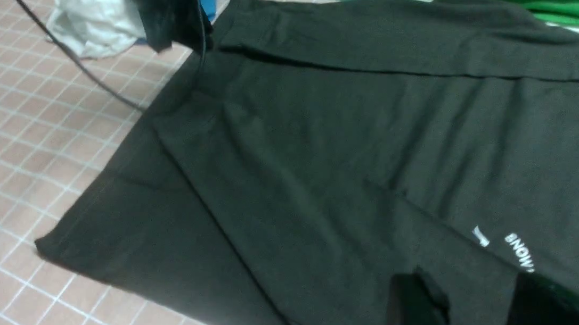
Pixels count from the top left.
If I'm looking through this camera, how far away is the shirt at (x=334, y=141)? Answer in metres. around 0.576 metres
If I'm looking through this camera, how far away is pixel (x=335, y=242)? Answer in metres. around 0.489 metres
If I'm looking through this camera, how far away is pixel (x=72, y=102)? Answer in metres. around 0.714 metres
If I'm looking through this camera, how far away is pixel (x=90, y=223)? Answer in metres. around 0.564 metres
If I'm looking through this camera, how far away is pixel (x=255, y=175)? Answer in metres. around 0.564 metres
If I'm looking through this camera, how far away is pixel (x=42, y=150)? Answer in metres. around 0.661 metres
